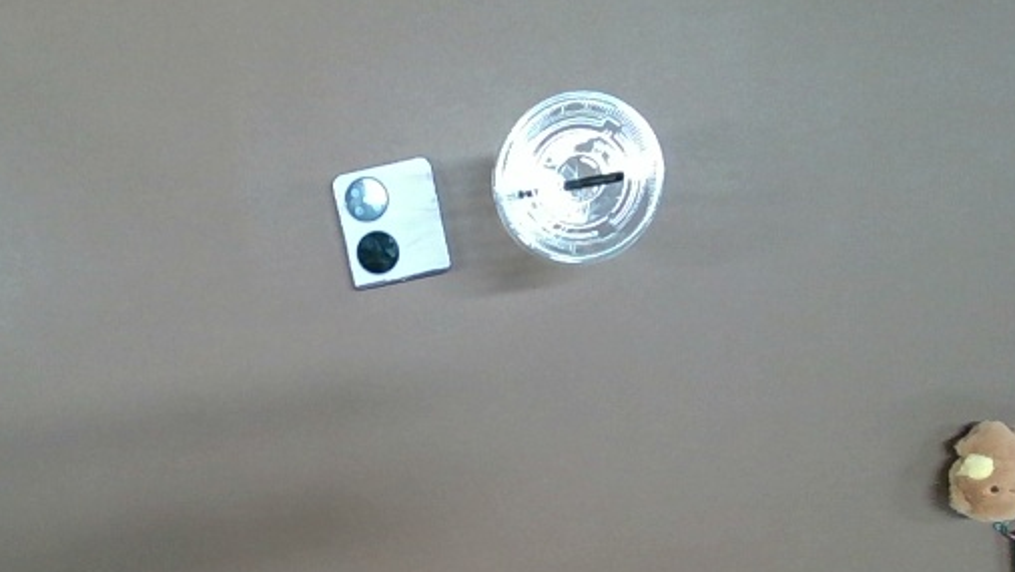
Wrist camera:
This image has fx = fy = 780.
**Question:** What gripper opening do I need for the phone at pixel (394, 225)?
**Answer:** 7.4 cm

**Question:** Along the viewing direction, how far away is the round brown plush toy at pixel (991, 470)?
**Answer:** 58.8 cm

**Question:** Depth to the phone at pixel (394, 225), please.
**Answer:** 58.8 cm

